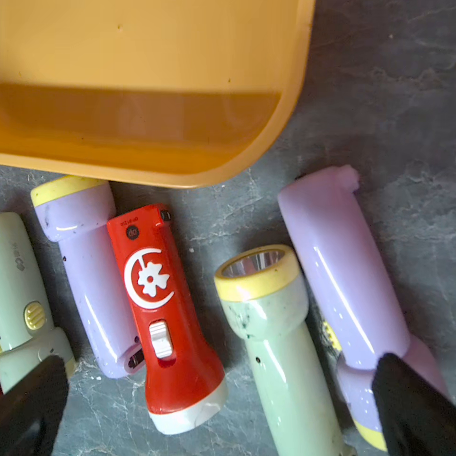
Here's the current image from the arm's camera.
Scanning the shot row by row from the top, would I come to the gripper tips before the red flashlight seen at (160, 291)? no
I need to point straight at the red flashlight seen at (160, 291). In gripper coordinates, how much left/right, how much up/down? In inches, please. left 1.3, down 1.6
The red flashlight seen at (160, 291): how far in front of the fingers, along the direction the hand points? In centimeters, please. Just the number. 7.8
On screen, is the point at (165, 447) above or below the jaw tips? below
